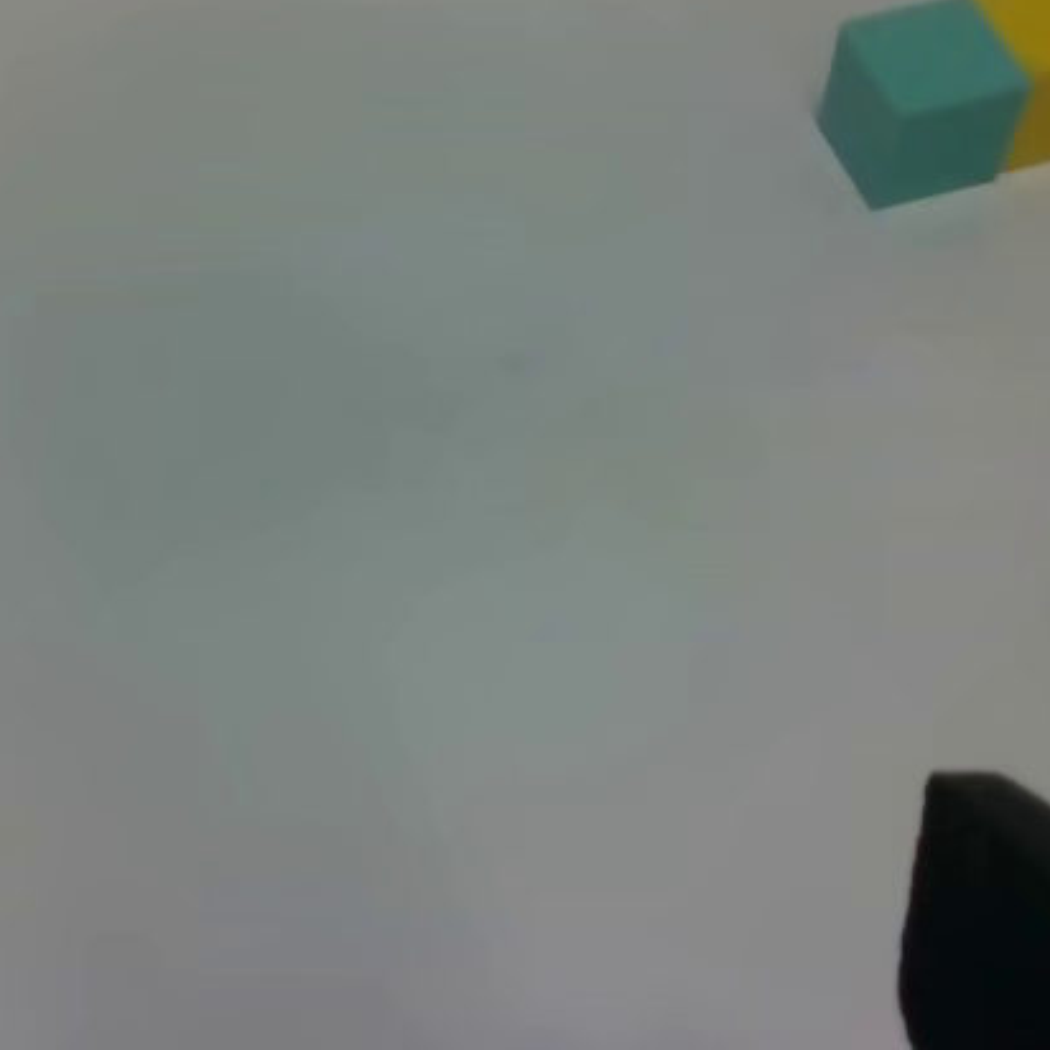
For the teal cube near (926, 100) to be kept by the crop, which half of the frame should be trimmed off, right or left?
left
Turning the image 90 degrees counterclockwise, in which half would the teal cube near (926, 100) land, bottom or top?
top
